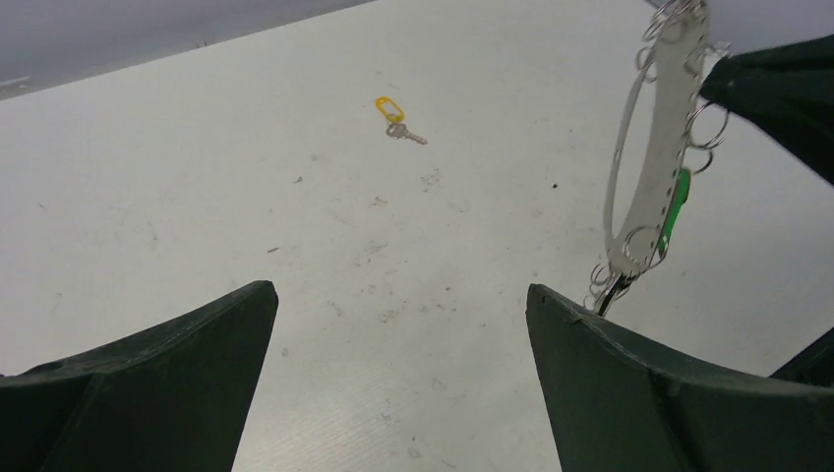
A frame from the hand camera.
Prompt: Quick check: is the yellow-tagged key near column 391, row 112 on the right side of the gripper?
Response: no

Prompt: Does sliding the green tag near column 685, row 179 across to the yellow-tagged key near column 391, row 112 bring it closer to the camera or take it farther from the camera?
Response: farther

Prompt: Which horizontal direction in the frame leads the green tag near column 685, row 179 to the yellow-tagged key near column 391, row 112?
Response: left

